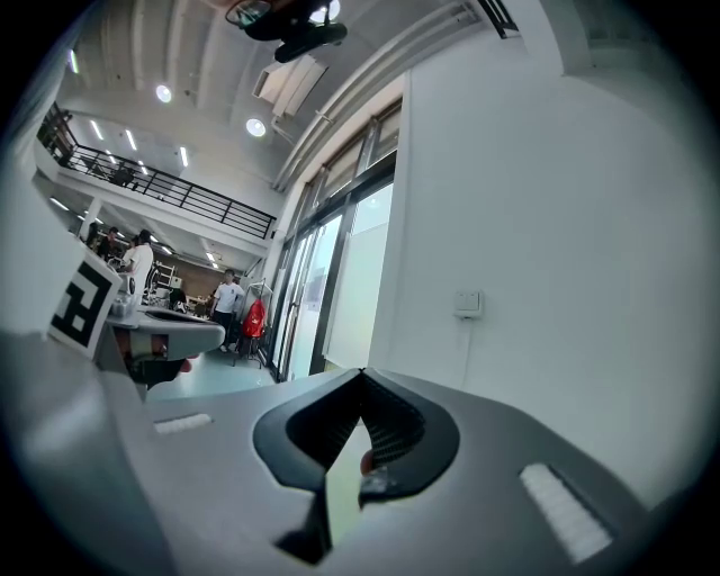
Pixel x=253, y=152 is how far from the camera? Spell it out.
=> Four hundred six centimetres
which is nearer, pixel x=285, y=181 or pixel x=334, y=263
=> Pixel x=334, y=263
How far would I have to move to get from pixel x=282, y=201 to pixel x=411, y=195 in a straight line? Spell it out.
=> Five hundred fifty-one centimetres
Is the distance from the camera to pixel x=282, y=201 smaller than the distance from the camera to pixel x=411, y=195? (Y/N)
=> N
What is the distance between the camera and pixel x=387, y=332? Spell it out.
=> Sixty-six centimetres
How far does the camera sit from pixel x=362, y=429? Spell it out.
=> Fifty-two centimetres
